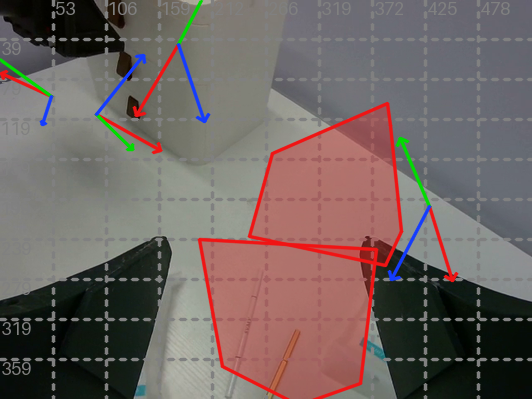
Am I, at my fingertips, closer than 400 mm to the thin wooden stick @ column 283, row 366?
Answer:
yes
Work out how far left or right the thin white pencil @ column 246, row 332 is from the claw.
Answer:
Roughly 20 mm left for the thin white pencil @ column 246, row 332.
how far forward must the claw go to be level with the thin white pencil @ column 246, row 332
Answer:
The thin white pencil @ column 246, row 332: 51 mm.
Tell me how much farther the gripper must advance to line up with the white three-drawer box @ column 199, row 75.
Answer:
It's 293 mm.
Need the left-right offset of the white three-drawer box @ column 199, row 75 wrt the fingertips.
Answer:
Looks like 79 mm left.
